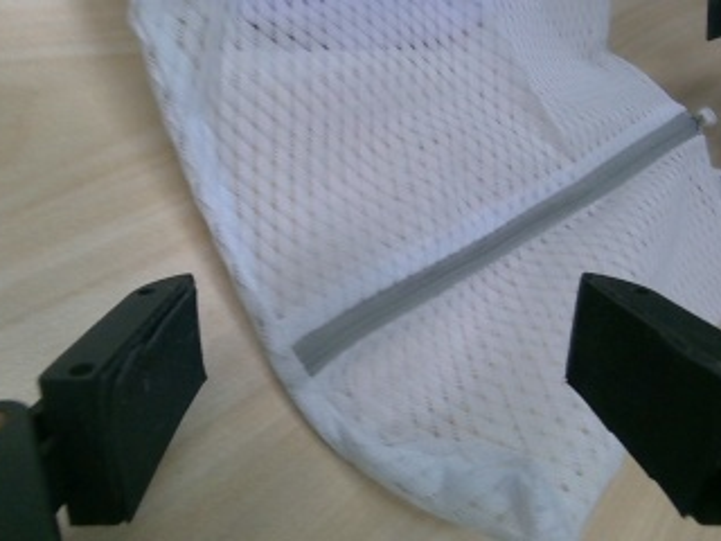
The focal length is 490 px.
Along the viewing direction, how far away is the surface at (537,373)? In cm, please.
17.5 centimetres

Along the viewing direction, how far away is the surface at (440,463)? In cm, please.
14.7 centimetres

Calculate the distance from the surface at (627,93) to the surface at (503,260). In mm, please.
170 millimetres

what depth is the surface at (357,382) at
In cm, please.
14.6 centimetres

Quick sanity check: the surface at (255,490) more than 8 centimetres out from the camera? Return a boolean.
true

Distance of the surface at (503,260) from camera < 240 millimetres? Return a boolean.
true

